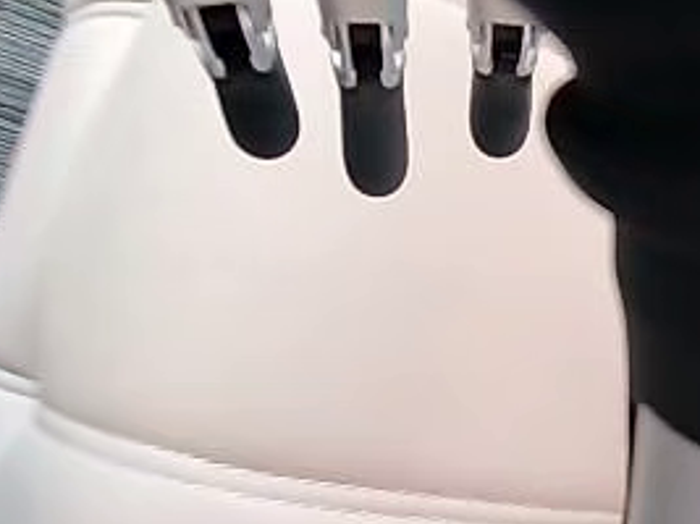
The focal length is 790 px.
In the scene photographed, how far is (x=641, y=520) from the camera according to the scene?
72 mm

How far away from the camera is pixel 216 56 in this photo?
0.153 metres

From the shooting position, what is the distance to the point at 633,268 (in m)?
0.065

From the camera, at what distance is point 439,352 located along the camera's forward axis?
26.0 centimetres

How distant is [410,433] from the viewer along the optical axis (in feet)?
0.848

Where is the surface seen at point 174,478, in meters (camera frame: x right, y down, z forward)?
(-0.057, 0.072, 0.275)

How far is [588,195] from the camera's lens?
66 millimetres

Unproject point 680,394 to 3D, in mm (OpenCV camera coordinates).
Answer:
(29, 12, 66)

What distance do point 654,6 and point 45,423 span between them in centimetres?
29.5

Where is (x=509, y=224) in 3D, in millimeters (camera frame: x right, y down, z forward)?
(54, -13, 266)

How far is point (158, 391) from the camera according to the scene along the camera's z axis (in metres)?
0.286

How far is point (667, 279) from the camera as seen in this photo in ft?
0.203

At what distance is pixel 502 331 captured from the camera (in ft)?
0.866

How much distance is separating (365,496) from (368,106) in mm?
143

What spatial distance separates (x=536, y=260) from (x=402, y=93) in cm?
11.7
